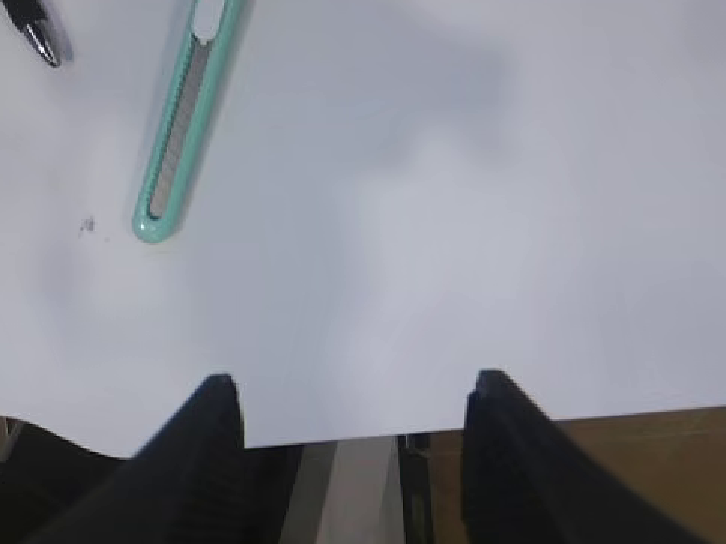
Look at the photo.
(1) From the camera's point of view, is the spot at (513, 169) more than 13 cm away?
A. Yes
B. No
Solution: A.
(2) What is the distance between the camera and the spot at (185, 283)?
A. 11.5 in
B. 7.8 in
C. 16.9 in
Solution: A.
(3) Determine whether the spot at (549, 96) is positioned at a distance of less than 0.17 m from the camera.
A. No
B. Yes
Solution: A.
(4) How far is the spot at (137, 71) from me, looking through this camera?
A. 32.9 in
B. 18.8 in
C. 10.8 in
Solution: C.
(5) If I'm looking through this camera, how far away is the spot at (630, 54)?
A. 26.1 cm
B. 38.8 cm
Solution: A.
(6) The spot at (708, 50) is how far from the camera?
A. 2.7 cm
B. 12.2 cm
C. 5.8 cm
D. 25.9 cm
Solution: D.
